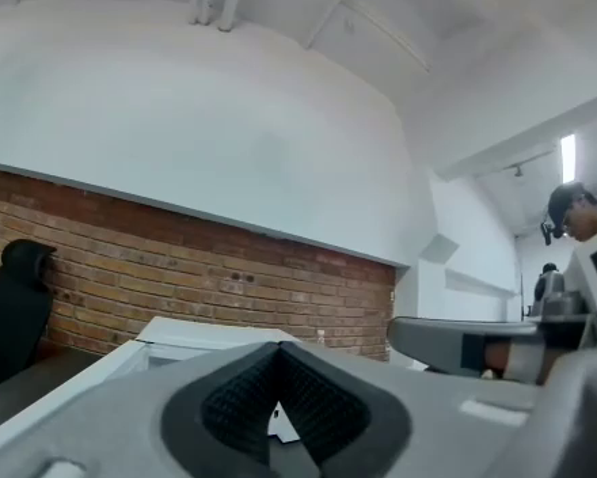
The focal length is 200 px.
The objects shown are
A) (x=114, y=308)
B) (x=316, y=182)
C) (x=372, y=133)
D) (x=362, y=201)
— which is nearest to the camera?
(x=114, y=308)

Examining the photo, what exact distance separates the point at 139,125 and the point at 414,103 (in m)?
2.196

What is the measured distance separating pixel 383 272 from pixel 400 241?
0.816ft

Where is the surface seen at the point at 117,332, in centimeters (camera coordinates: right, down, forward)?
(-73.6, 38.1, 61.0)

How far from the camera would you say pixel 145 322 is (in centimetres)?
67.7

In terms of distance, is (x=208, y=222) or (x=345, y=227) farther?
(x=345, y=227)

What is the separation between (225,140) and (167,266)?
63.1 centimetres

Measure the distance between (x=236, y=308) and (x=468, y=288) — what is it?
257.7 centimetres

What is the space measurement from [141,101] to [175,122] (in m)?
0.220

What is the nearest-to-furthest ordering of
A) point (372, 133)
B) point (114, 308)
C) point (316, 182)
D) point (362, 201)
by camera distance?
point (114, 308), point (316, 182), point (362, 201), point (372, 133)

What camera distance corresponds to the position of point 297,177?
102.2cm

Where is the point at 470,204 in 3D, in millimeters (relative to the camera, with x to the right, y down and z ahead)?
(2245, -462, 2270)

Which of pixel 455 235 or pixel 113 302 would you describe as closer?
pixel 113 302

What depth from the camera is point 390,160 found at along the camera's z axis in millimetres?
1484

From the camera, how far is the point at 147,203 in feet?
2.336

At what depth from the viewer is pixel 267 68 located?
1.105 metres

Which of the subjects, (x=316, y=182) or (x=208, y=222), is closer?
(x=208, y=222)

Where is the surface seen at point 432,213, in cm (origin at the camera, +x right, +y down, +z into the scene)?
(91.8, -17.6, 128.6)

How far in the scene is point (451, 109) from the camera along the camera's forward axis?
51.89 inches

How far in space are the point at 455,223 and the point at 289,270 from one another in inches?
53.48

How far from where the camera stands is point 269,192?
92.7cm

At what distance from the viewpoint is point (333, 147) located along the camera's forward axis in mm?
1197

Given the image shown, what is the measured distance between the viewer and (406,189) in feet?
4.954
